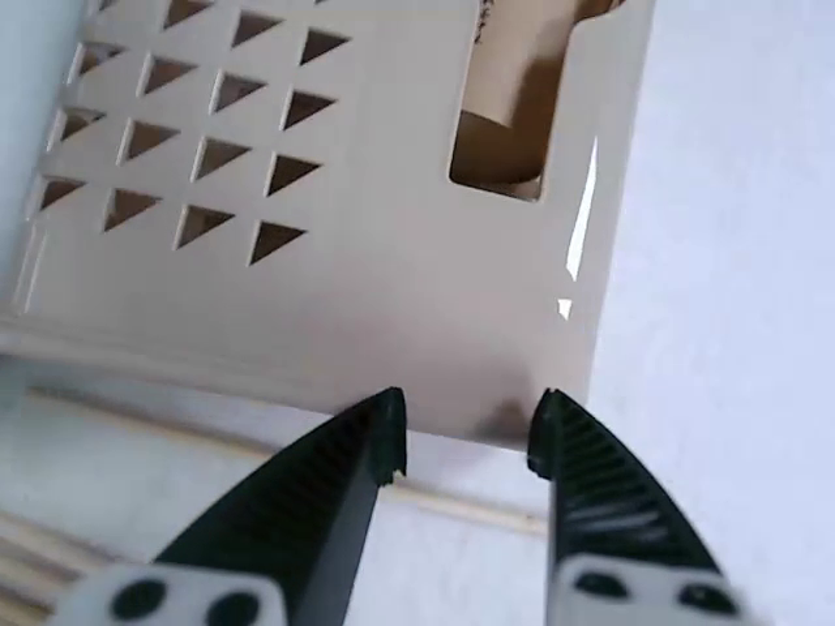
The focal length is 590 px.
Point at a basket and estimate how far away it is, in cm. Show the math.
Pixel: (341, 314)
Edge pixels: (53, 132), (614, 230)
Size in pixels = √((614 − 53)² + (230 − 132)²) = 569 px
True size ≈ 14.3 cm
Depth = focal length × true size ÷ size in pixels = 590 × 14.3 ÷ 569 = 14.8 cm
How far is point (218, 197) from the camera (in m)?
0.14
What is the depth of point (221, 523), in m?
0.09
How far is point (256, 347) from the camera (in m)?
0.14
